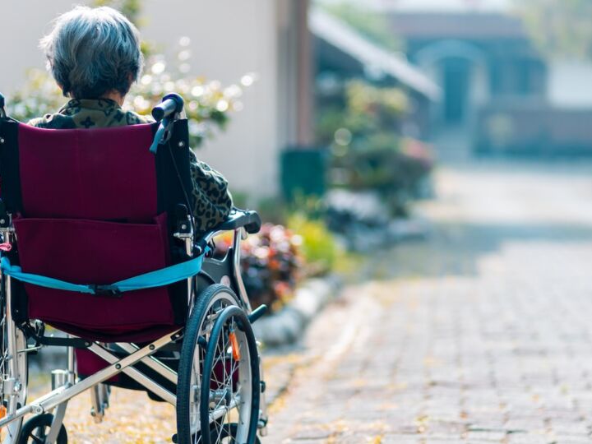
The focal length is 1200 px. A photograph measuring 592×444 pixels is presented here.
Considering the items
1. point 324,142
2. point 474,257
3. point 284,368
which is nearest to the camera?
point 284,368

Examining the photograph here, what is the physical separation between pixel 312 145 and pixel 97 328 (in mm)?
15079

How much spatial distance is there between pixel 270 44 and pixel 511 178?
1639cm

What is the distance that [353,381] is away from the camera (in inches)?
251

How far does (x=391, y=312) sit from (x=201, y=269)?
18.1 feet

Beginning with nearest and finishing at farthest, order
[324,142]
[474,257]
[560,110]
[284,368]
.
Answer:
[284,368] → [474,257] → [324,142] → [560,110]

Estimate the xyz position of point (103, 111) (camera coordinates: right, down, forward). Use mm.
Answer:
(-596, -342, 3703)

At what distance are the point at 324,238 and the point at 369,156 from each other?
7906 millimetres

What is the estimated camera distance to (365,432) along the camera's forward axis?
5004 mm

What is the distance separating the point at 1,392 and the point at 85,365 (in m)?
0.37

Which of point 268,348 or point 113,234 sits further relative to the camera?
point 268,348

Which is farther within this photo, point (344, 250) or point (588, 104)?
point (588, 104)

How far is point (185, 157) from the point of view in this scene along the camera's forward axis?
3585 mm

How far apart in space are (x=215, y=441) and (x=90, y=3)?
15.9 feet

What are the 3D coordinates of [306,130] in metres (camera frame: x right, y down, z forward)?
(0.15, -1.35, 17.67)

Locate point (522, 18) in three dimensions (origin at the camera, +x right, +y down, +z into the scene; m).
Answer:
(6.81, -6.12, 36.43)

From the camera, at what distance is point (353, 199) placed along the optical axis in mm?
16049

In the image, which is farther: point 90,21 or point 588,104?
point 588,104

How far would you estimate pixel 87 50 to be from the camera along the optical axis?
143 inches

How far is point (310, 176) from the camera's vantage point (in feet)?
46.7

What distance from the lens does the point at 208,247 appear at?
3.94 m

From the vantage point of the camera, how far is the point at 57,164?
11.6 ft

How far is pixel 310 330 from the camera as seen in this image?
8.32m
